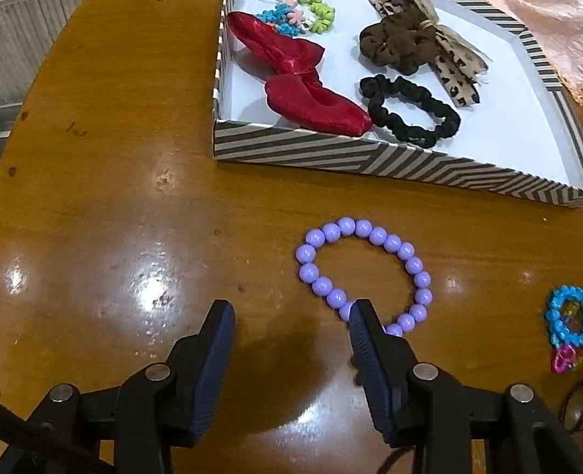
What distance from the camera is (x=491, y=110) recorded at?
23.7cm

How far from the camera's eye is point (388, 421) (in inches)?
2.72

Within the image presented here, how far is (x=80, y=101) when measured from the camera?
0.166 metres

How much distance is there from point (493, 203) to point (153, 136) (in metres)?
0.229

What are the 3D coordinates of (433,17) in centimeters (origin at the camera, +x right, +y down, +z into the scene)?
(11.8, -18.0, 21.3)

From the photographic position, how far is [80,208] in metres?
0.150

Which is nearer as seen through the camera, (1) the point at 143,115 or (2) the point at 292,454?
(2) the point at 292,454

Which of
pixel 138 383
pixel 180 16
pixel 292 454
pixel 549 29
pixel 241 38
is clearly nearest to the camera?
pixel 138 383

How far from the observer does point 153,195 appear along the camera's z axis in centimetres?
16.0

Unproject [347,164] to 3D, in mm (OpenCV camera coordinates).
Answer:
(30, -38, 172)

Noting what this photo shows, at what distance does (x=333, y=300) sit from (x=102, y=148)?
149 mm

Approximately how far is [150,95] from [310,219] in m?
0.123

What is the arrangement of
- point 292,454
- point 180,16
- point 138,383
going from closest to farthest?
point 138,383 → point 292,454 → point 180,16

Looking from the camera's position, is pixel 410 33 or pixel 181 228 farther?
pixel 410 33

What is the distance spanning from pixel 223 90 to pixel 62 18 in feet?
2.708

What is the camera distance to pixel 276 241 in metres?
0.167

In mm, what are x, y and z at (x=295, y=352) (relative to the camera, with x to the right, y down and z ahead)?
(2, 55, 153)

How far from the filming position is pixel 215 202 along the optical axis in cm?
16.6

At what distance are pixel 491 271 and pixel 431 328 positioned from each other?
64 mm

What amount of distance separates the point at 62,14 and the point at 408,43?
86.3 centimetres

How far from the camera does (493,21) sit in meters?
0.272

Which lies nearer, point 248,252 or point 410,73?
point 248,252

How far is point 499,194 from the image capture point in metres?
0.212
